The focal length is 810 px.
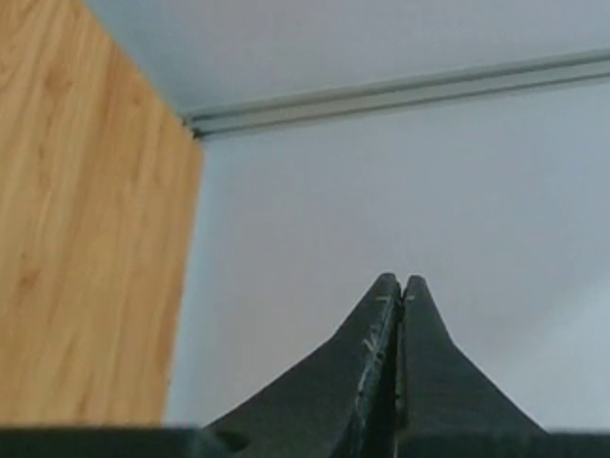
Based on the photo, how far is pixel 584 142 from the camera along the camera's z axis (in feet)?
2.946

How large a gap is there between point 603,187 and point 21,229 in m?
0.583

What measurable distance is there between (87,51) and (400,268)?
15.50 inches

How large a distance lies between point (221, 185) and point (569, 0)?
18.86 inches

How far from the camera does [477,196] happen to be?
912 mm

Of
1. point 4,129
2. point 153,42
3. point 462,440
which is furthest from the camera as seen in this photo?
point 153,42

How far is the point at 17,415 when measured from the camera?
686 millimetres

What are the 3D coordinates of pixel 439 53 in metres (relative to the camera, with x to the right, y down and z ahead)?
(0.162, -0.208, 0.943)

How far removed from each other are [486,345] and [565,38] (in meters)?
0.368

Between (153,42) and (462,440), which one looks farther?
(153,42)

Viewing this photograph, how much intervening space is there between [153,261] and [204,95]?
0.244 metres

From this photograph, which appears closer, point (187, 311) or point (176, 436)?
point (176, 436)

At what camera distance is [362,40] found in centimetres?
93.1

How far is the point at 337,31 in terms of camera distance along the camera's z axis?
922 millimetres

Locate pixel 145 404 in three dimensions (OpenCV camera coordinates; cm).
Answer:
(-15.5, 17.6, 86.4)

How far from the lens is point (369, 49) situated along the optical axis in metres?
0.943

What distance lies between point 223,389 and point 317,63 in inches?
15.35

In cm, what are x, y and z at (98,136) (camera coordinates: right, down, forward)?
(-19.8, -9.2, 83.6)

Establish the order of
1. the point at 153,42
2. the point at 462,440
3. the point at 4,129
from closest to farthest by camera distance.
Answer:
the point at 462,440 < the point at 4,129 < the point at 153,42

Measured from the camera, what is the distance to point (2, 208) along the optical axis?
0.695 m

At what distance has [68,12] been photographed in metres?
0.807

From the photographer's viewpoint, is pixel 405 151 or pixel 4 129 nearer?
pixel 4 129

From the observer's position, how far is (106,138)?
2.771 ft
